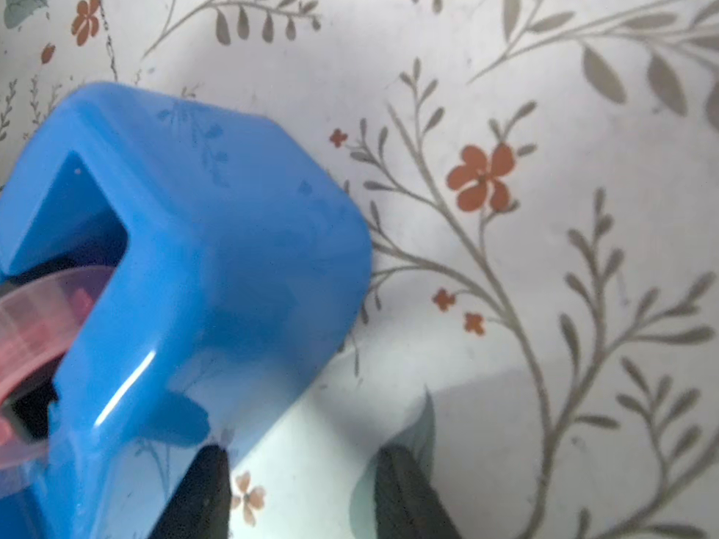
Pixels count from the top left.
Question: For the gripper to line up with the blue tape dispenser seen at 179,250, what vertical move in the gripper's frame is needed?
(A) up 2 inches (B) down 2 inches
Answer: A

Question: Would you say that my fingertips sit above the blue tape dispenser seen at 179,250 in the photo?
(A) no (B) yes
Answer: A

